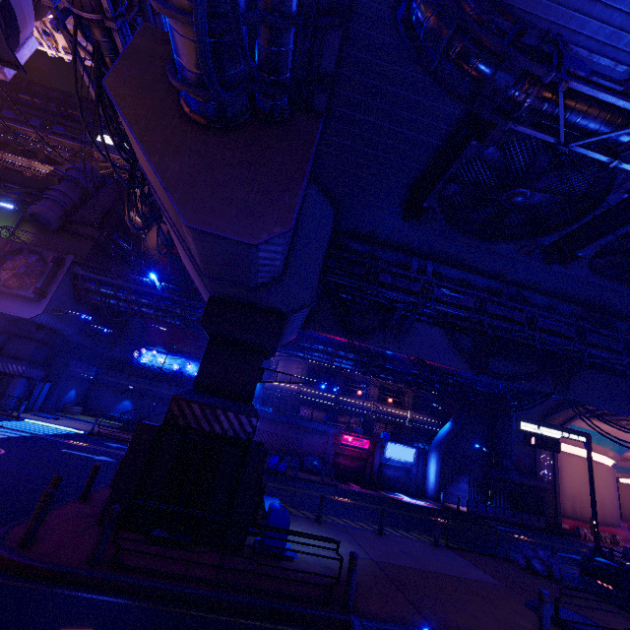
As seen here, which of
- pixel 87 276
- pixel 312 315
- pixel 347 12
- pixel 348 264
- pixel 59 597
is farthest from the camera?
pixel 87 276

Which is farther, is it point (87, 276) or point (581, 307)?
point (87, 276)

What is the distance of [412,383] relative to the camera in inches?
1273

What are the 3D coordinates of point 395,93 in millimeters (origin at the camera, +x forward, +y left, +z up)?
(8859, -2256, 6243)

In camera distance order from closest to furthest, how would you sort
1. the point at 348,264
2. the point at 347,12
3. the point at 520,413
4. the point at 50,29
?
1. the point at 347,12
2. the point at 348,264
3. the point at 50,29
4. the point at 520,413

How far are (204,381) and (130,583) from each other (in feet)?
19.0

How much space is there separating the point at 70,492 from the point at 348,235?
590 inches

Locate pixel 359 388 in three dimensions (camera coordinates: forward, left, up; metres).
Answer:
(42.47, -6.04, -9.89)

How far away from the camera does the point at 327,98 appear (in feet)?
29.7

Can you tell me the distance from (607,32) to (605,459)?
4788 cm

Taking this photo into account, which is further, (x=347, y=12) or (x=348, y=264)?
(x=348, y=264)

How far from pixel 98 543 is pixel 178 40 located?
10.9 m

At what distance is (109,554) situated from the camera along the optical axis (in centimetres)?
709

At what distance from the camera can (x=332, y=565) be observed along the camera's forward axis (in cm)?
938

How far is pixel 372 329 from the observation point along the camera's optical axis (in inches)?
618

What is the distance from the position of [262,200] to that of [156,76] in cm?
485

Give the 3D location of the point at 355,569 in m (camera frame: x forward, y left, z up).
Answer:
(7.31, -0.95, -5.91)

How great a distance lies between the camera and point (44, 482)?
1139cm

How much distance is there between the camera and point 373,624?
6.72 meters

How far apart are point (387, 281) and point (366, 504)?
17.1 metres

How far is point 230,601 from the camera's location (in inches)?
253

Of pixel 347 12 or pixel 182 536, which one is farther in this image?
pixel 182 536

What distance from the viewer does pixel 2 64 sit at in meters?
10.5
